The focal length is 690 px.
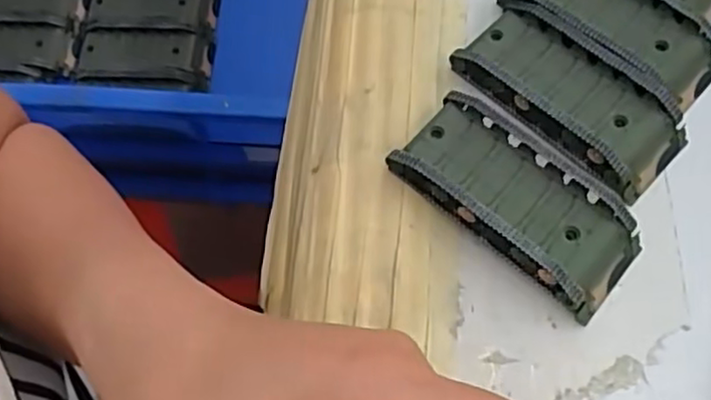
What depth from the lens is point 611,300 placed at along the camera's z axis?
0.270 metres

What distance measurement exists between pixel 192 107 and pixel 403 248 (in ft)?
0.689

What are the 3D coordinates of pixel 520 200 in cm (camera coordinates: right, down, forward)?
(6.4, 0.0, 27.0)

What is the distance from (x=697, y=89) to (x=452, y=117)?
115 mm

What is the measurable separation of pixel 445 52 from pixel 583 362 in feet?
0.478

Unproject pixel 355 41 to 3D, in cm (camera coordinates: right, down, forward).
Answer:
(0.0, -7.2, 31.5)

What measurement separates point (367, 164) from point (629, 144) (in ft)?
0.355

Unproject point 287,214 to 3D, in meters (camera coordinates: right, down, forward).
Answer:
(-0.028, 0.006, 0.288)

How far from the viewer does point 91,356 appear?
0.671ft

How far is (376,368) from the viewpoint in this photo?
17.1cm

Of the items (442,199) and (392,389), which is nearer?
(392,389)

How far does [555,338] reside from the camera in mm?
266

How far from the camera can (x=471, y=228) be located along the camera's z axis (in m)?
0.274

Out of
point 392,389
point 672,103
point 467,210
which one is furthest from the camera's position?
point 672,103

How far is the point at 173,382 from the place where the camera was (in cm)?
17.7

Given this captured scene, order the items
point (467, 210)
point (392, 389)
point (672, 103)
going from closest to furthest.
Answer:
1. point (392, 389)
2. point (467, 210)
3. point (672, 103)

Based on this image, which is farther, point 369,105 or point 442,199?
point 369,105

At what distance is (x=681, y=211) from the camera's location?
0.944 ft

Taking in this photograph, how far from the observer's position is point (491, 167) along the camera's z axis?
0.277 m

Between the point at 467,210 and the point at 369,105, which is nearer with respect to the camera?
the point at 467,210

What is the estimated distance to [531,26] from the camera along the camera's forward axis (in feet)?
1.022

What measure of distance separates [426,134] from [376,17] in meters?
0.070

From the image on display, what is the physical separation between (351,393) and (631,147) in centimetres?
17.8
